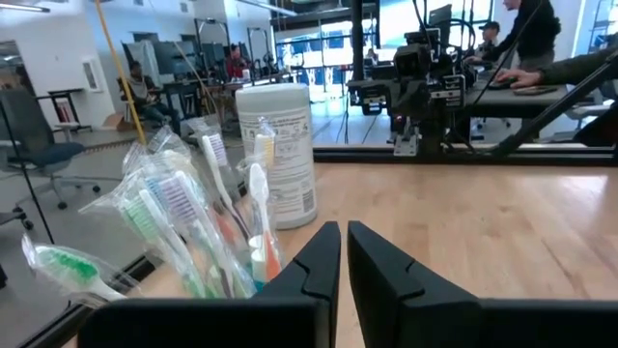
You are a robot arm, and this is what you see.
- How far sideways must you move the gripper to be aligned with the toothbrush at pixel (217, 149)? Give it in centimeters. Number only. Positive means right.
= -9.1
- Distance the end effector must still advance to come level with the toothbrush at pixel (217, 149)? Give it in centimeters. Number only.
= 16.4
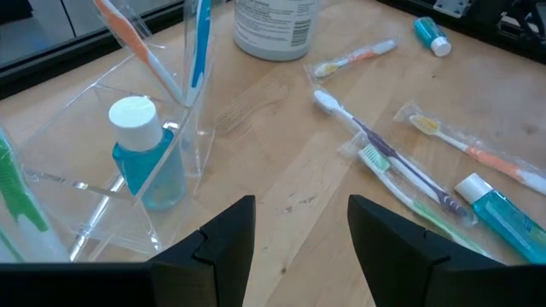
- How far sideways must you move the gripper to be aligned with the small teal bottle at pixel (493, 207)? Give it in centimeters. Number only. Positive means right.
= +17.4
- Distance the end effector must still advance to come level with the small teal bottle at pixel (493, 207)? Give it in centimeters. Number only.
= 10.7
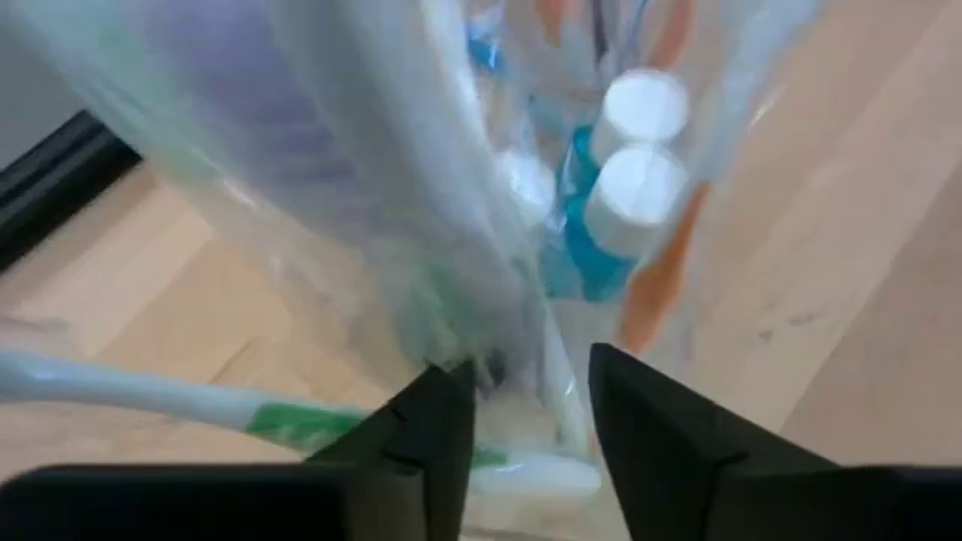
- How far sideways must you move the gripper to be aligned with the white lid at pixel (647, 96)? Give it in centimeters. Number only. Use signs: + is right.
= +3.2
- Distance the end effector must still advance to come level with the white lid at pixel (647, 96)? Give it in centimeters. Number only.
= 3.7
